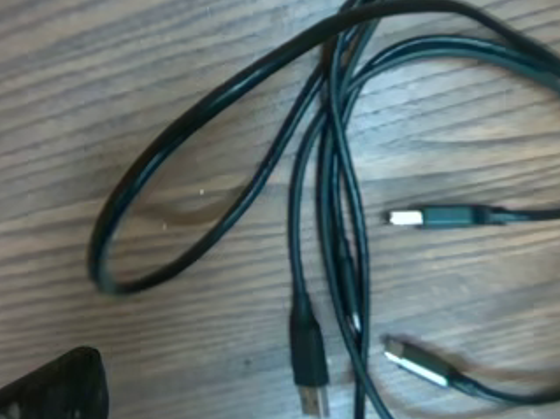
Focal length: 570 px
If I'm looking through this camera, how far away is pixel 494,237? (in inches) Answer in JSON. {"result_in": 9.2}
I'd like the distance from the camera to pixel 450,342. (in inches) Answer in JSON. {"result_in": 9.5}
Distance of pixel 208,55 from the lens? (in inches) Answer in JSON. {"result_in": 8.7}
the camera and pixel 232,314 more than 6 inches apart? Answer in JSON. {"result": true}
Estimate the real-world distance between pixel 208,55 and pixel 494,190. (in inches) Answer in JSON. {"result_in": 5.0}
